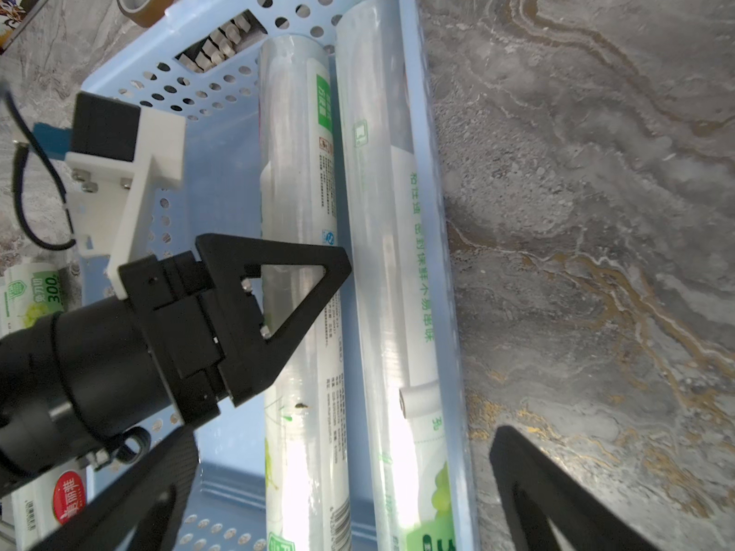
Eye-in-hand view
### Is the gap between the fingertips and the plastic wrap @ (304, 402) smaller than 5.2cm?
no

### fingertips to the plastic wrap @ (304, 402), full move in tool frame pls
left: 2.6cm; down: 4.7cm; forward: 5.8cm

